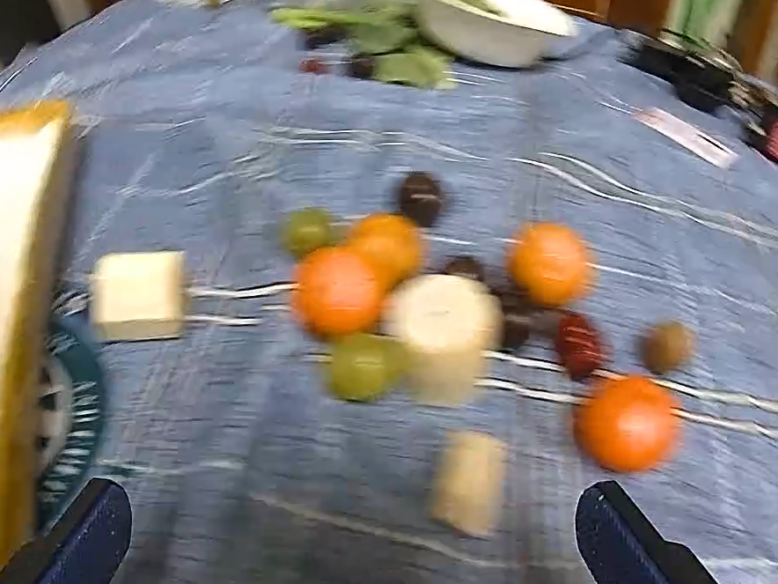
width of the small round orange citrus fruit @ x=339, y=297?
3.2 centimetres.

the green fruit @ x=304, y=233 vs the small round orange citrus fruit @ x=339, y=297, which is further away
The green fruit.

